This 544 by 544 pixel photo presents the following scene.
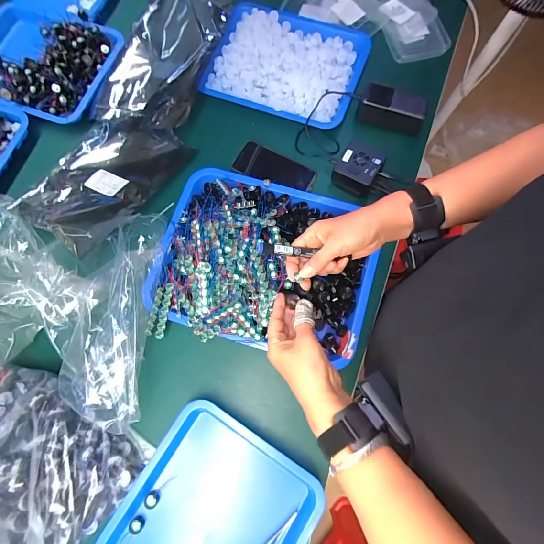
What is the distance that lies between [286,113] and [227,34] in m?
0.239

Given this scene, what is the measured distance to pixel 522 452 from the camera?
0.524 ft

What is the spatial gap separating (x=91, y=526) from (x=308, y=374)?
0.416 m

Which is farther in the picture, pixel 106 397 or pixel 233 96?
pixel 233 96

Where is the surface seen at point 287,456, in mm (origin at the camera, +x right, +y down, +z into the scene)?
(24, 289, 475)

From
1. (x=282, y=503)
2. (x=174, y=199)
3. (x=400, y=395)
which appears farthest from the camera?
(x=174, y=199)

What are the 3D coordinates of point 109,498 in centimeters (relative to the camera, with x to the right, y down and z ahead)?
(-25.0, 34.9, 46.6)

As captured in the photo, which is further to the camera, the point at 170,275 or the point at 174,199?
the point at 174,199

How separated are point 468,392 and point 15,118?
35.18 inches

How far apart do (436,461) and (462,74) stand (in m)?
0.979

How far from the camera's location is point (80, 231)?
21.10 inches

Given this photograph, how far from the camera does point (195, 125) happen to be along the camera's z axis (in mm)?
620

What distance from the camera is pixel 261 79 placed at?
0.635m

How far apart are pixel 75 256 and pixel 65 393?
0.714 feet

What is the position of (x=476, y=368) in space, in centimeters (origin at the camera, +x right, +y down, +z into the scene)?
(13.8, 6.6, 20.5)

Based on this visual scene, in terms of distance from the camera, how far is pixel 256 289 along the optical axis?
0.482m

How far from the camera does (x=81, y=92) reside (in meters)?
0.639

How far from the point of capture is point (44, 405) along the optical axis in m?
0.448

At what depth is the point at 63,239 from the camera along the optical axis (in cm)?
51.7

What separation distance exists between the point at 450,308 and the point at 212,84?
2.133 ft

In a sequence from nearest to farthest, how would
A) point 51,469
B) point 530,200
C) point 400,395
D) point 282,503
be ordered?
point 530,200 → point 400,395 → point 51,469 → point 282,503

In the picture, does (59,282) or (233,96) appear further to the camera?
(233,96)

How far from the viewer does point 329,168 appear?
0.612 m
